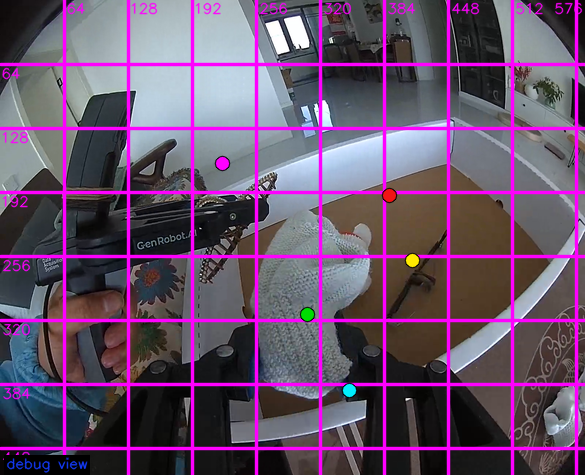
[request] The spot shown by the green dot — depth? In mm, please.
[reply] In camera coordinates, the spot shown by the green dot has a depth of 92 mm.
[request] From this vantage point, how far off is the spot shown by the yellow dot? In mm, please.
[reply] The spot shown by the yellow dot lies at roughly 290 mm from the camera.
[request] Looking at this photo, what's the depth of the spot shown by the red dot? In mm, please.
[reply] The range from the camera to the spot shown by the red dot is 388 mm.
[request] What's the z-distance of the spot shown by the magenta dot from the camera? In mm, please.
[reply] The distance between the lens and the spot shown by the magenta dot is 2027 mm.
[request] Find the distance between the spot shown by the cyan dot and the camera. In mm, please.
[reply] The picture puts the spot shown by the cyan dot at a depth of 62 mm.
